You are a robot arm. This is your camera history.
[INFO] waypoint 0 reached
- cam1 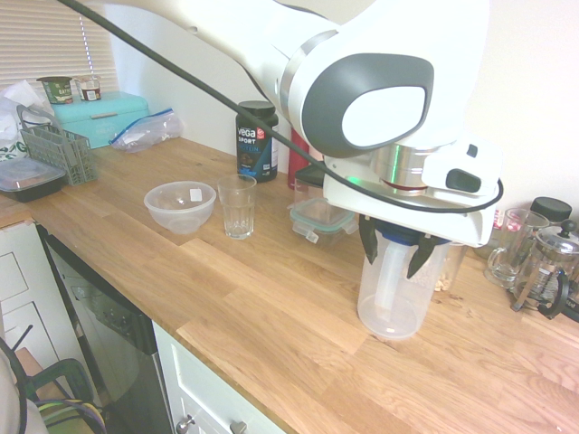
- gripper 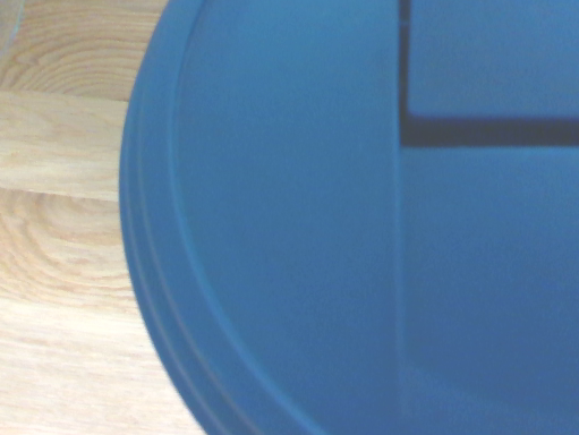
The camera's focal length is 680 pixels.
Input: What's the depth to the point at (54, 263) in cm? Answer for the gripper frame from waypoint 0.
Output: 31.4
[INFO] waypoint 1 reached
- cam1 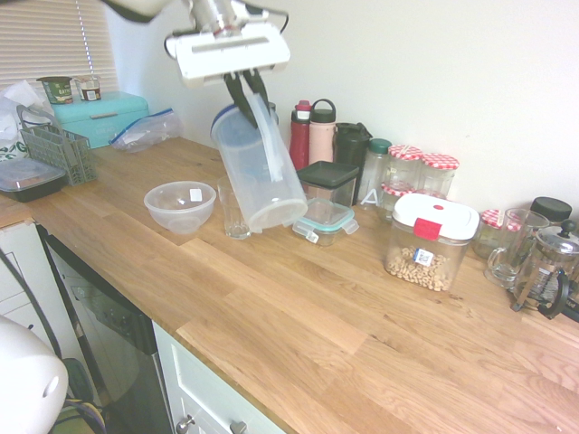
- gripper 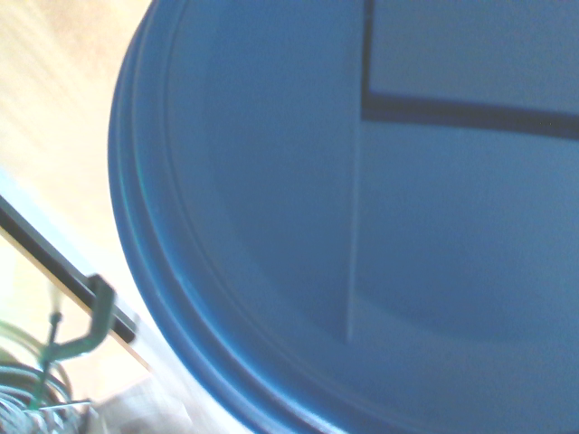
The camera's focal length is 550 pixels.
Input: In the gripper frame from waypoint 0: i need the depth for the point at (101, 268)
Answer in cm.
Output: 31.3
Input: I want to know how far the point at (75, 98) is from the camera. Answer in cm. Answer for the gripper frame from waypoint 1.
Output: 38.2
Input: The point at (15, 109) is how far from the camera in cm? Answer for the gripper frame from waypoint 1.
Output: 38.5
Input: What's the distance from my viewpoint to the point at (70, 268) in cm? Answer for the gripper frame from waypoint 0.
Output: 31.4
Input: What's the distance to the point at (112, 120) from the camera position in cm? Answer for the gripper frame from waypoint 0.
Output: 33.0
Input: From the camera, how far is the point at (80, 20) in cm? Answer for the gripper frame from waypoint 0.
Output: 34.4
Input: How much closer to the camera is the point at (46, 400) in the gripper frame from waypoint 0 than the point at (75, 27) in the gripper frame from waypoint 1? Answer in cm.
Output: 5.2
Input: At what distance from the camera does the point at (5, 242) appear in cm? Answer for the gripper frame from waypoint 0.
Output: 31.7
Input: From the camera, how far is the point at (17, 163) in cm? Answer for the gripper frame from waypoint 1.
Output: 41.1
